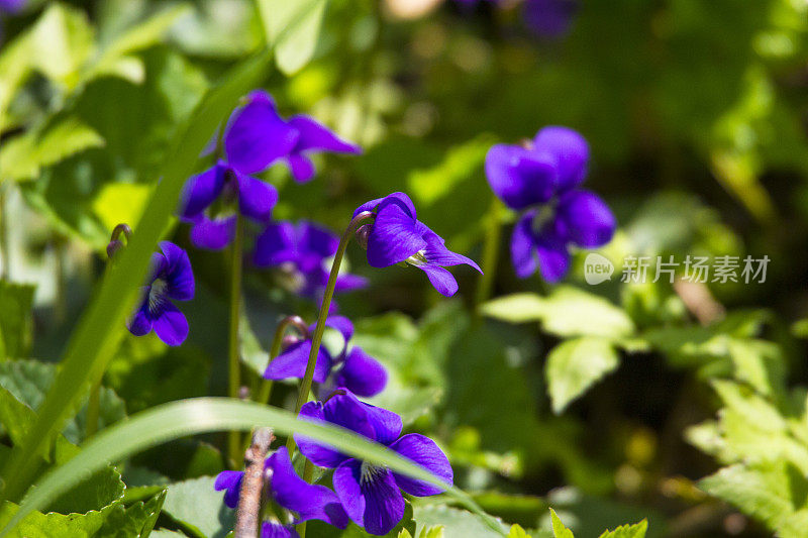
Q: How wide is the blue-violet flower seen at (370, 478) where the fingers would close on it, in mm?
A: I'd say 19 mm.
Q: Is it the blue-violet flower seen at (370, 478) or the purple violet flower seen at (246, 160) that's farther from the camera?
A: The more distant is the purple violet flower.
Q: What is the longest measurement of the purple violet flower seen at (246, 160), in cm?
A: Maybe 2.7 cm.
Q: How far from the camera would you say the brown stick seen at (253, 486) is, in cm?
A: Depth: 16.3 cm.
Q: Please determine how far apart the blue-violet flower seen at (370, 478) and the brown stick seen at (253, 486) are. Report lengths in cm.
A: Roughly 1.7 cm.
